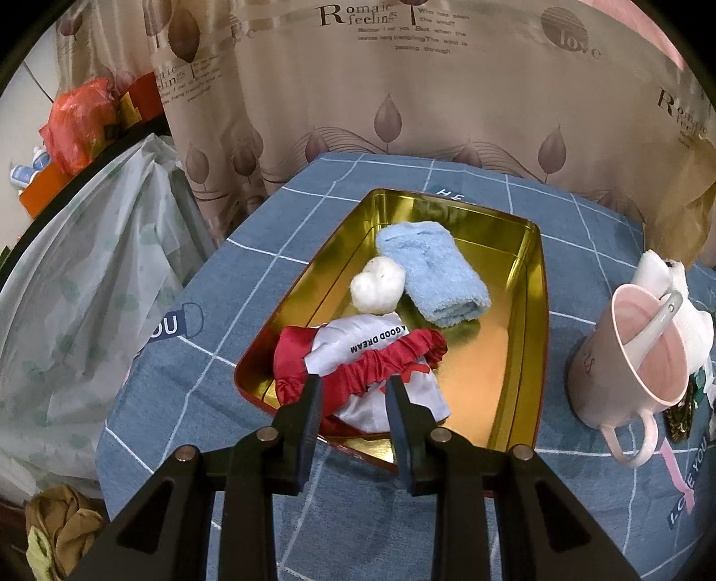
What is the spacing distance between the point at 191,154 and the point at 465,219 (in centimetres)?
50.1

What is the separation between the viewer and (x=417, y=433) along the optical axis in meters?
0.080

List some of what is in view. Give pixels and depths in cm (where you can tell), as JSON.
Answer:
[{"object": "red-and-white satin eye mask", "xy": [372, 367], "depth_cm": 17.0}, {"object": "white cotton ball", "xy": [378, 286], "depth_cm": 20.5}, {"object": "spoon", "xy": [650, 331]}, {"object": "rolled blue towel", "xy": [436, 277], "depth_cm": 20.2}, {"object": "gold tin tray", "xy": [515, 349], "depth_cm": 19.3}]

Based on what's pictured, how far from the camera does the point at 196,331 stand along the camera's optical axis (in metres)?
0.234

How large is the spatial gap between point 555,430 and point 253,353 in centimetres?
22.1

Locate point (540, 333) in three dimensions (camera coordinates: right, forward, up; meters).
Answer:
(0.126, 0.153, -0.017)

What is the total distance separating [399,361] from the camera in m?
0.172

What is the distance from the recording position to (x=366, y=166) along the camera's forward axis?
0.404 m

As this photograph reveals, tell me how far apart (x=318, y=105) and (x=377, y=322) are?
0.434 meters

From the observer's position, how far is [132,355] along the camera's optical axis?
50.6 cm

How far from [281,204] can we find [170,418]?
0.951ft

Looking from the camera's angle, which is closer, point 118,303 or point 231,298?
point 231,298

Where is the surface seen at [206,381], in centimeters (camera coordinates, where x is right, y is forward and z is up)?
(-12.4, 20.4, -6.2)

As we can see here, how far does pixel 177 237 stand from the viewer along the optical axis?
1.796 ft

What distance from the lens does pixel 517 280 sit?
23.2 cm

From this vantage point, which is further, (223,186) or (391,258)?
(223,186)

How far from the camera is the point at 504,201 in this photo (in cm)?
31.6

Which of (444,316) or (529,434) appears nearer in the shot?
(529,434)
